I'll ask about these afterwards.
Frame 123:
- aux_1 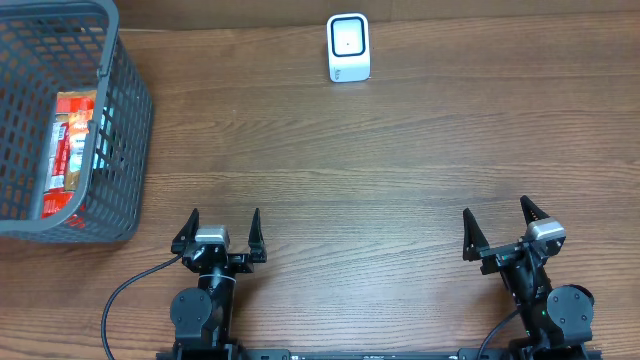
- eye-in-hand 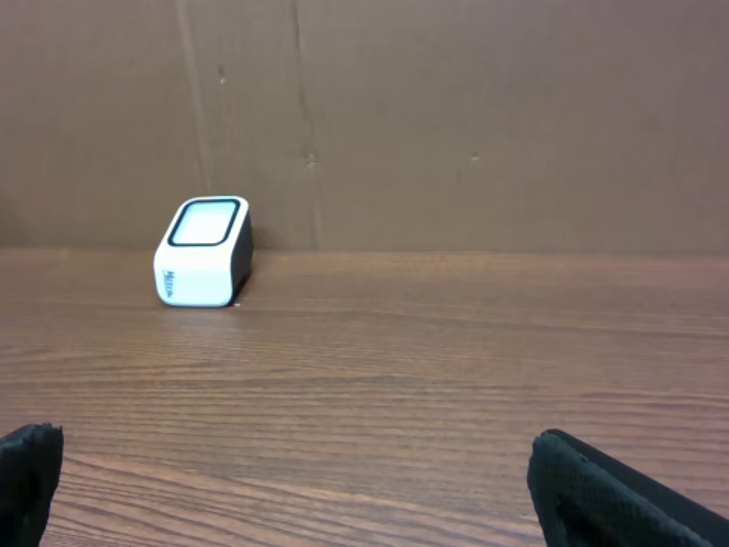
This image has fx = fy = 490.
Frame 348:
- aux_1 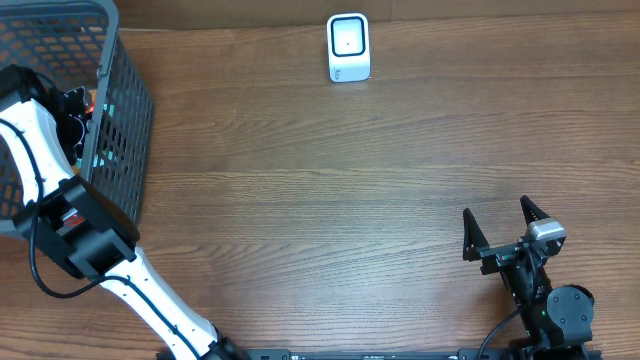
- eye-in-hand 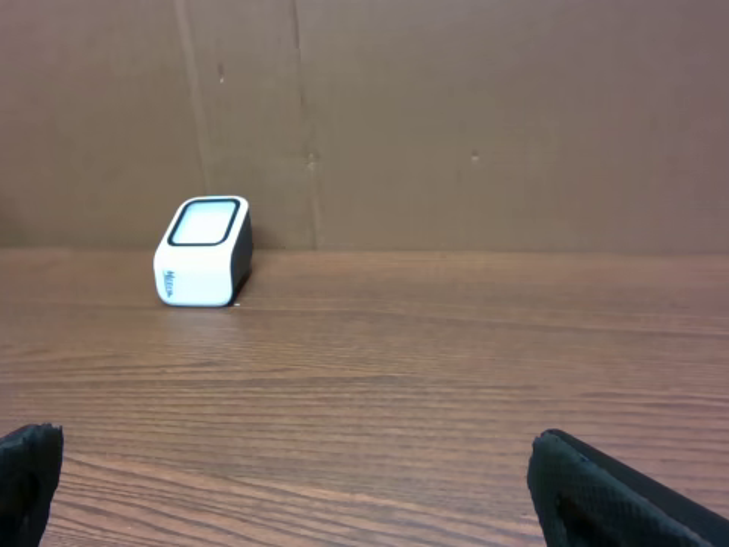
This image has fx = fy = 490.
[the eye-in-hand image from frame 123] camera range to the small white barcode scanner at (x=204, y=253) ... 52 centimeters
